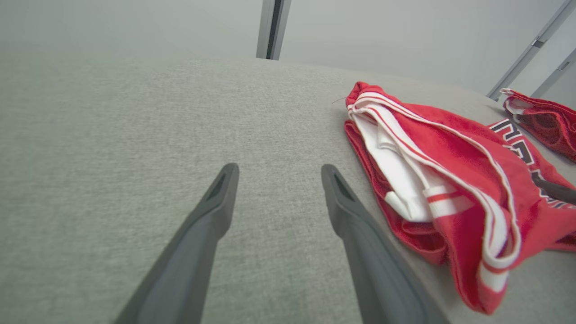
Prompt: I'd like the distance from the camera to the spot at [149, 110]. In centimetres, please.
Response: Around 17.8 centimetres

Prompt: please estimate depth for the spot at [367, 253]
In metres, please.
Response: Around 0.065 metres

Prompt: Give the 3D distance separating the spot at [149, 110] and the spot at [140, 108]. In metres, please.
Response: Around 0.008 metres

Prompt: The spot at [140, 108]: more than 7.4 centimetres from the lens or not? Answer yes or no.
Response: Yes

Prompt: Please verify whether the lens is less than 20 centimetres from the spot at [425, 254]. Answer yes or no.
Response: Yes

